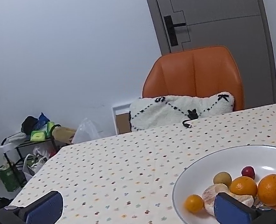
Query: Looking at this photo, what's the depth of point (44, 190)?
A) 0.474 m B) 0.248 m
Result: A
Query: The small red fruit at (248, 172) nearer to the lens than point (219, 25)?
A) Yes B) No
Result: A
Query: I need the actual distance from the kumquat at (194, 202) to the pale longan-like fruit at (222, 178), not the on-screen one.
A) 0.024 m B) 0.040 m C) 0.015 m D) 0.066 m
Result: D
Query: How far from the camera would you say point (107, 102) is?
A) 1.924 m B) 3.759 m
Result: A
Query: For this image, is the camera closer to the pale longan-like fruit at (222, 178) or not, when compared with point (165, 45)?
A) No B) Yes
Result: B
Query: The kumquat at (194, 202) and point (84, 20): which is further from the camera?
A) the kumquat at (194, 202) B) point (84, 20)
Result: B
